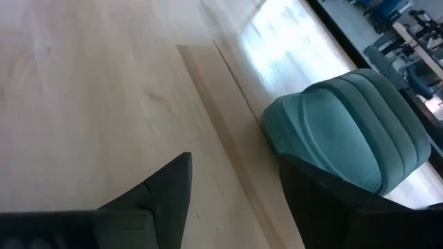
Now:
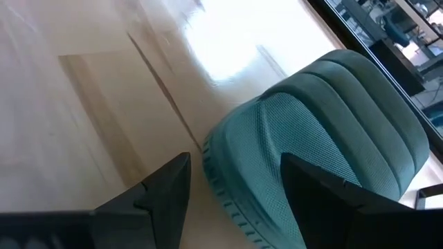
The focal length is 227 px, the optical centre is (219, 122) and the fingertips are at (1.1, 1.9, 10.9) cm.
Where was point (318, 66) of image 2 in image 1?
[348, 76]
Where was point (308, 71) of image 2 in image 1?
[341, 78]
